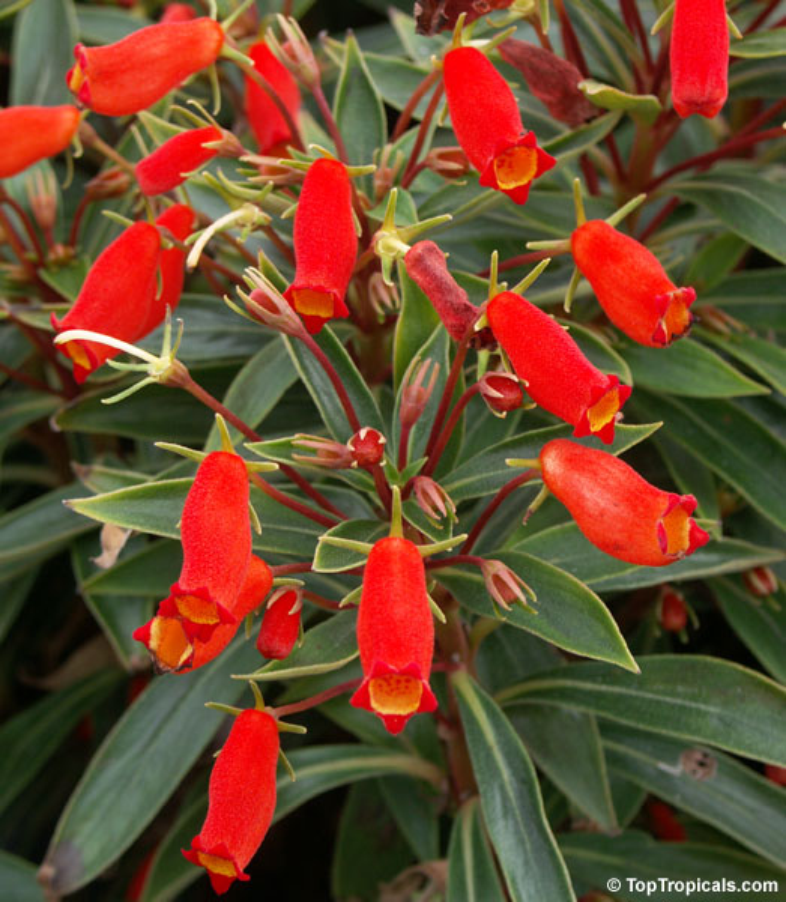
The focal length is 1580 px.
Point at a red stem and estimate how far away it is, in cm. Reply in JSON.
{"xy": [495, 507], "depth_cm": 22.0}
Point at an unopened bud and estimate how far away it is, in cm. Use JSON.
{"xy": [417, 391], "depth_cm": 21.6}
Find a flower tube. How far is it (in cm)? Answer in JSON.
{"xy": [396, 635], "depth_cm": 19.0}
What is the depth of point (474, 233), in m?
0.277
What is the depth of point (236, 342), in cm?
27.8
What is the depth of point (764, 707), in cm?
23.9
